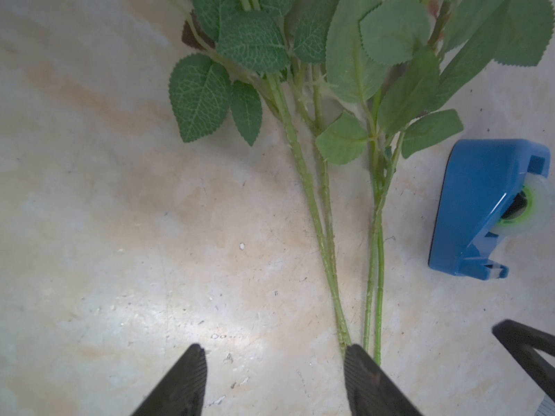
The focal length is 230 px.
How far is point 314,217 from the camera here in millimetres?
175

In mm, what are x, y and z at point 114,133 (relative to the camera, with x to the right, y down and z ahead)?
(-84, -36, 116)

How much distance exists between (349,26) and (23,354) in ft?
0.77

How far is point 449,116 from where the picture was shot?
14.2 cm

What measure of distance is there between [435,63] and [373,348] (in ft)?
0.73

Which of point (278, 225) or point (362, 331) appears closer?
point (278, 225)

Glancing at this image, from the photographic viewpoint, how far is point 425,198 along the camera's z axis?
0.22 metres

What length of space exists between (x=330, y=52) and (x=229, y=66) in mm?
53

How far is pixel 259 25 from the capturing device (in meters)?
0.11

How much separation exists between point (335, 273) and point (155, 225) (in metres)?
0.14

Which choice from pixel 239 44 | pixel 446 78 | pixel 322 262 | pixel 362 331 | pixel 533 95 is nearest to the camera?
pixel 239 44

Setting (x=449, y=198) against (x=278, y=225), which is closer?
(x=278, y=225)

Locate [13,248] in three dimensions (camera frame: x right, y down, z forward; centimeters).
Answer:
(-12.9, 1.8, 10.6)

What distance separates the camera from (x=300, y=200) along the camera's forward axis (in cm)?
16.7

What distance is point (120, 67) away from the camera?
4.42 inches

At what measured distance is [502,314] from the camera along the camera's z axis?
324 millimetres

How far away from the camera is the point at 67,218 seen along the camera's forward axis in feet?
0.37
